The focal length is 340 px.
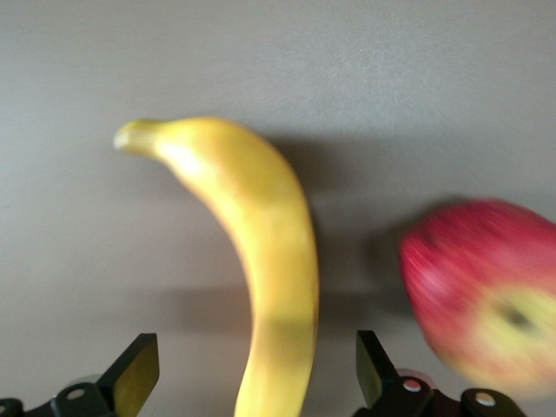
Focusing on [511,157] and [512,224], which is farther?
[511,157]

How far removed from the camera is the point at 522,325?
0.110 m

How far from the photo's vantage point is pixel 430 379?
185 millimetres

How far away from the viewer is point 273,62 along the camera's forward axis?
155 mm

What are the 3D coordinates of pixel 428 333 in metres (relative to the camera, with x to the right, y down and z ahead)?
(0.056, 0.046, 0.126)

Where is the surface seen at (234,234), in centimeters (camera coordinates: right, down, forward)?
(-2.0, 0.9, 14.7)

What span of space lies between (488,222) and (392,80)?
0.076 m

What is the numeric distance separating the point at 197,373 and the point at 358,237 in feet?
0.409

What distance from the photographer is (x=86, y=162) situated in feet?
0.573

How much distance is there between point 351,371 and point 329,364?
1.3 cm

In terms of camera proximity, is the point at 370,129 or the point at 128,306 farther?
the point at 128,306

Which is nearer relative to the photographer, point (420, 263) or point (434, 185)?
point (420, 263)

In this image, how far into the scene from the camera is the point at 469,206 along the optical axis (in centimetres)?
12.9

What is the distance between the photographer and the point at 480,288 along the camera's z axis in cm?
11.1

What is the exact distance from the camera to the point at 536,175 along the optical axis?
0.156m

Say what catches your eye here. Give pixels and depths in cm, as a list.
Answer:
- banana (261, 261): 14.1 cm

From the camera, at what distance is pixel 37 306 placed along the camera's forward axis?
198 mm

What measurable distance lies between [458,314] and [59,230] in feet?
0.650
